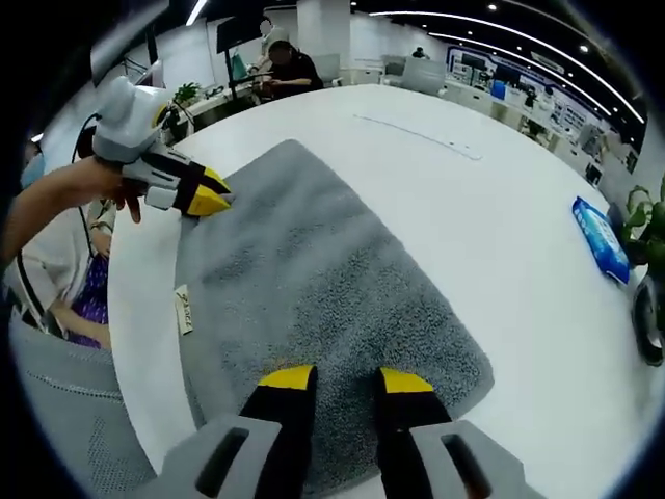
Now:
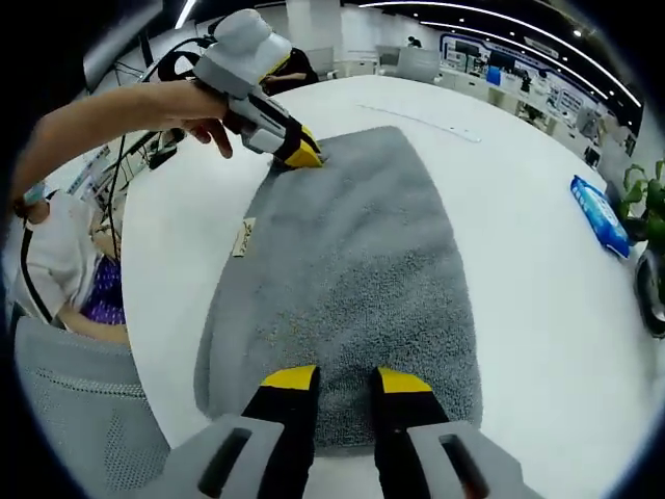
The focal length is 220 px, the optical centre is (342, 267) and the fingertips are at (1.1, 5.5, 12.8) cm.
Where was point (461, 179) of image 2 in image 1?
[456, 201]
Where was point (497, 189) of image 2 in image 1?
[494, 213]
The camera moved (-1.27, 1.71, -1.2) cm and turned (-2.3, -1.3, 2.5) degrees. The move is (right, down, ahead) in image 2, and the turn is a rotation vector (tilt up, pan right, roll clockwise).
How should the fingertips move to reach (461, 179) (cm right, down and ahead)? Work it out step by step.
Same point in image 1: (456, 201)
Lens distortion: too large to triangulate
Depth ≈ 22.8 cm
Right of the camera ≈ 14.7 cm
Down from the camera ≈ -10.9 cm
Offset = (right, down, depth) - fingertips = (14.7, -10.9, 22.8) - (1.1, 5.5, 12.8) = (13.6, -16.4, 10.0) cm
Between the fingers? no
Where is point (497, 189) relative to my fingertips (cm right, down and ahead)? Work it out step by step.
Same point in image 1: (494, 213)
Lens distortion: too large to triangulate
Depth ≈ 21.7 cm
Right of the camera ≈ 19.7 cm
Down from the camera ≈ -9.9 cm
Offset = (right, down, depth) - fingertips = (19.7, -9.9, 21.7) - (1.1, 5.5, 12.8) = (18.6, -15.4, 8.9) cm
Between the fingers? no
